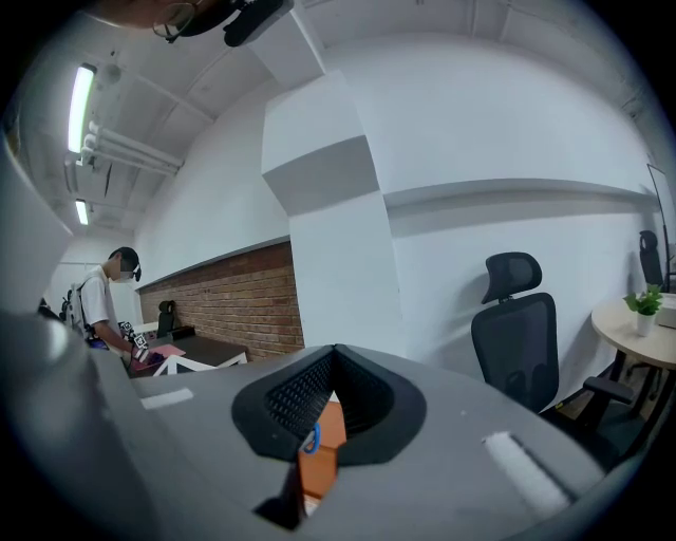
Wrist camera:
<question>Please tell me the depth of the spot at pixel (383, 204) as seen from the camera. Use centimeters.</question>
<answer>I'd estimate 55.5 centimeters.</answer>
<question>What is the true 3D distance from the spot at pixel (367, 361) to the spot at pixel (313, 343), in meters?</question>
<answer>Around 0.641 meters, point to point.</answer>
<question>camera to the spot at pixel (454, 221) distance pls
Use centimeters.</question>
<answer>Roughly 62.9 centimeters from the viewpoint.</answer>
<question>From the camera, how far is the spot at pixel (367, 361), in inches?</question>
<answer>That's 3.2 inches.</answer>
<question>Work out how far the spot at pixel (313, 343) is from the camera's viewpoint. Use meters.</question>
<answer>Roughly 0.644 meters from the viewpoint.</answer>
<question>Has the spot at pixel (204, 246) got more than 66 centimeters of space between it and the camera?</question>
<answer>Yes</answer>
